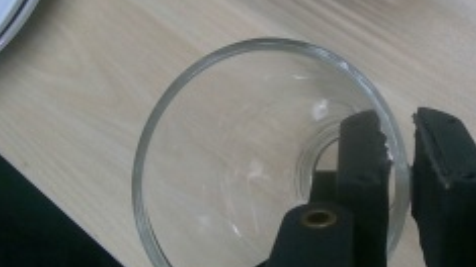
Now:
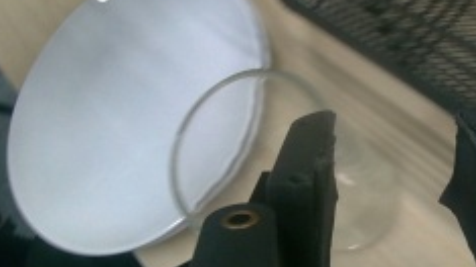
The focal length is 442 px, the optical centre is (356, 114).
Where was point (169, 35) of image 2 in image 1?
out of view
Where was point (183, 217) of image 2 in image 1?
out of view
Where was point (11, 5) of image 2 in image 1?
out of view
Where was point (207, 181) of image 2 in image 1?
[5, 4]
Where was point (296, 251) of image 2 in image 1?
on the gripper
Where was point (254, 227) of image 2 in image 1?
on the gripper
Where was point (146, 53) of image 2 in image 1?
out of view
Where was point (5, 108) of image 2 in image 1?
out of view
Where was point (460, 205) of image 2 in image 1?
on the gripper
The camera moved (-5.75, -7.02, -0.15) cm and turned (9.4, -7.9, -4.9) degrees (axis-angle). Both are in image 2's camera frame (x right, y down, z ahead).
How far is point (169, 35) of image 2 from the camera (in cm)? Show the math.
Same point in image 1: out of view, so can't triangulate
Depth ≈ 31.6 cm
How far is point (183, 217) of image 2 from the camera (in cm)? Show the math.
Same point in image 1: out of view, so can't triangulate
Depth ≈ 25.0 cm
